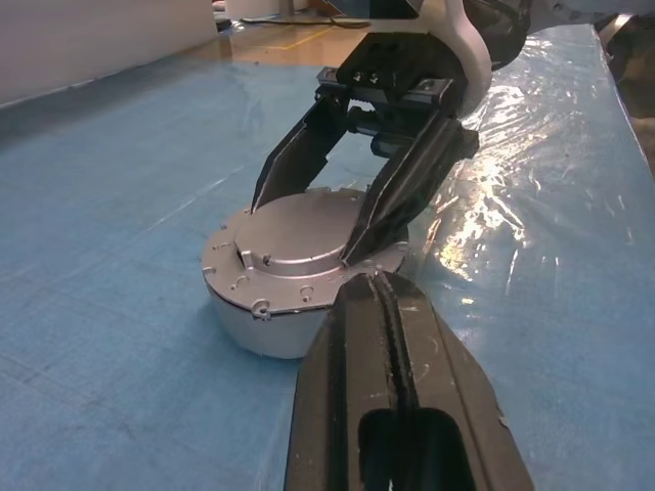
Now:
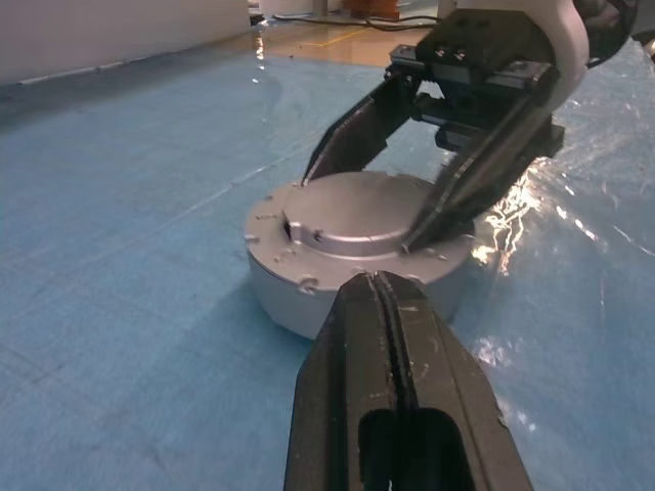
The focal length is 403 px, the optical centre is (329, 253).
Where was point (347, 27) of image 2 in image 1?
[313, 26]
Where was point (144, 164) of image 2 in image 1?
[116, 181]
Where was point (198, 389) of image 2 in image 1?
[163, 375]
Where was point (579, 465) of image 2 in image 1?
hidden
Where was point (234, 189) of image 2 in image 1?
[198, 200]
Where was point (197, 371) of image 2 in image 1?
[162, 361]
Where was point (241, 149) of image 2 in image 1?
[205, 161]
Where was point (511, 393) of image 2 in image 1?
hidden
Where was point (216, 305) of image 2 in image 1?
[180, 305]
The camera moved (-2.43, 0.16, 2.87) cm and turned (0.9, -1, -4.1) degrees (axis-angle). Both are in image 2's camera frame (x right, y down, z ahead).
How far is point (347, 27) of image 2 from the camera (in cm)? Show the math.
Same point in image 1: (313, 26)
Lens distortion: small
With the camera's turn undone = (313, 26) rotated by (-0.9, 1, 4.1) degrees = (336, 34)
Parallax in x = 336 - 347 = -11 px
Pixels from centre = 336 - 329 = 7 px
Depth = (focal length * move right - pixels from centre * move ahead) / parallax = (403 * (-2.43) - 7 * 2.87) / (-11) = (-979.29 - 20.09) / (-11) = -999.38 / (-11) = 90.9 cm
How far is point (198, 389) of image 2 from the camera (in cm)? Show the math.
Same point in image 1: (163, 375)
Lens distortion: small
With the camera's turn undone = (163, 375) rotated by (-0.9, 1, 4.1) degrees = (162, 369)
Parallax in x = 162 - 198 = -36 px
Pixels from centre = 162 - 329 = -167 px
Depth = (focal length * move right - pixels from centre * move ahead) / parallax = (403 * (-2.43) - (-167) * 2.87) / (-36) = (-979.29 - (-479.29)) / (-36) = -500 / (-36) = 13.9 cm
